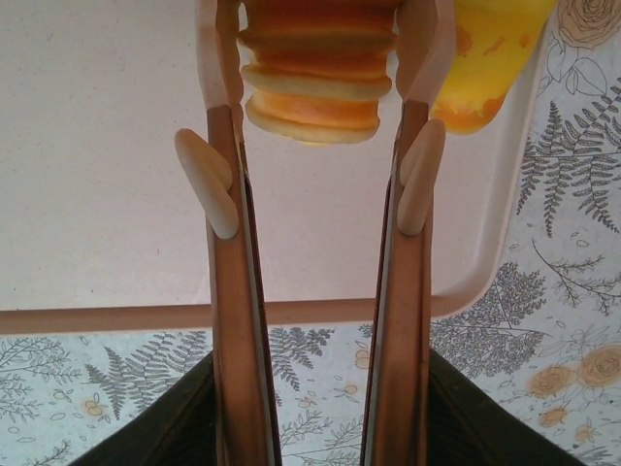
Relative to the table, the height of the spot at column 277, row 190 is 0.0 inches.
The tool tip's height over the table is 4.6 inches.
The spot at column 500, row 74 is 1.3 inches above the table.
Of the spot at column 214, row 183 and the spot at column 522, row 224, the spot at column 522, row 224 is lower.
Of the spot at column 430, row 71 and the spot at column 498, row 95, the spot at column 498, row 95 is lower.
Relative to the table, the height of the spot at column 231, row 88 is 3.2 inches.
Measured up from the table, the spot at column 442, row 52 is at 3.2 inches.
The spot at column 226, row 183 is 4.2 inches above the table.
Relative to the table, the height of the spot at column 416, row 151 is 4.3 inches.
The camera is 7.5 inches above the table.
